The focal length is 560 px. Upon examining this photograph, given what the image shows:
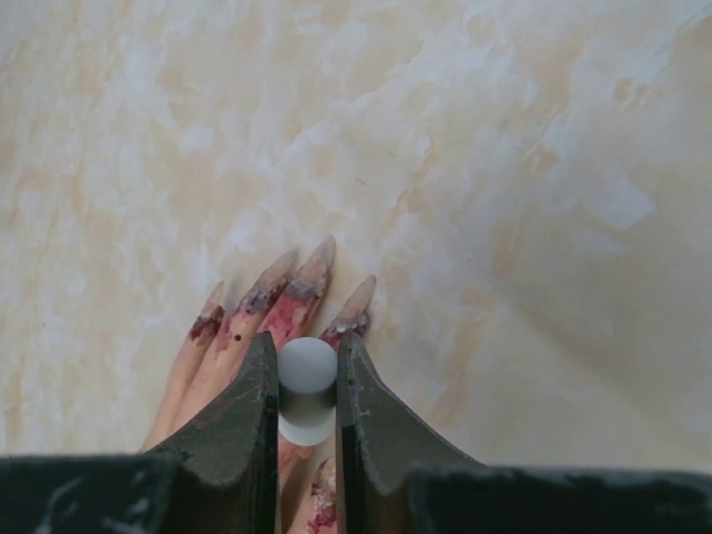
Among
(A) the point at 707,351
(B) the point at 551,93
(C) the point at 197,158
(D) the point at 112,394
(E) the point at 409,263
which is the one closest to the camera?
(A) the point at 707,351

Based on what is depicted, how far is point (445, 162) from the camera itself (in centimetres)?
18.8

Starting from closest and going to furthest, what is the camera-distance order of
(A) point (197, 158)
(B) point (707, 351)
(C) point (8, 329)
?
(B) point (707, 351) → (A) point (197, 158) → (C) point (8, 329)

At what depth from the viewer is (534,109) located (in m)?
0.171

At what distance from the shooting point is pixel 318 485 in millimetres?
193

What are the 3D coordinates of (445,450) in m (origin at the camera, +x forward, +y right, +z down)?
(0.078, 0.012, 0.025)

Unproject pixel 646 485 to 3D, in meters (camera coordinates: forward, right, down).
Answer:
(0.035, 0.018, 0.013)

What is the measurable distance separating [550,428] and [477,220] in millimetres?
66

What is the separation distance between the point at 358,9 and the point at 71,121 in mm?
216

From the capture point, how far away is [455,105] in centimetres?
18.6

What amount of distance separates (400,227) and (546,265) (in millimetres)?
52

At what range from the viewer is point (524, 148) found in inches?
6.79

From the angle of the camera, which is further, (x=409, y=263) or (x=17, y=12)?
(x=17, y=12)

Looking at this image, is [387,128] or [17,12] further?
[17,12]

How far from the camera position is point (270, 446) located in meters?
0.086

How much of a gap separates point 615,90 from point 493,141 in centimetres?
3.7

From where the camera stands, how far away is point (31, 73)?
1.212 feet

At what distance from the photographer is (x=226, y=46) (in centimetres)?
25.4

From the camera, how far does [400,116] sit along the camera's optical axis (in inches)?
7.82

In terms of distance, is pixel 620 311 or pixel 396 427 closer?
pixel 396 427

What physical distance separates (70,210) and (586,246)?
295mm

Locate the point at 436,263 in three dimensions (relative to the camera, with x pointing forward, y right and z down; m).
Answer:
(0.189, 0.027, -0.001)

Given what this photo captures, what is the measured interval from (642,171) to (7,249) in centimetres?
39.9
